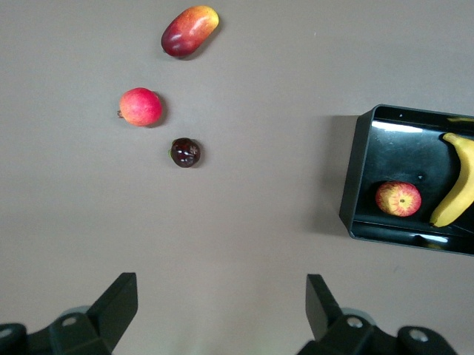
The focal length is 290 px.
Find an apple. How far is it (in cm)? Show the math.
Position in the image: (399, 199)
Edges: (398, 181), (398, 216)
Span in the image = 216 − 181 = 35 px
Real span ≈ 6.7 cm
Depth = focal length × real span ÷ span in the image = 290 × 6.7 ÷ 35 = 55.5 cm
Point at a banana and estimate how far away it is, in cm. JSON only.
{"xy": [459, 184], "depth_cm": 57.2}
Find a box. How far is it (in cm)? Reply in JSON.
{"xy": [358, 173], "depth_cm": 51.2}
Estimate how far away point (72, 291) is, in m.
0.686
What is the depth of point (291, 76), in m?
0.583
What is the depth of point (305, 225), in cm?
62.5
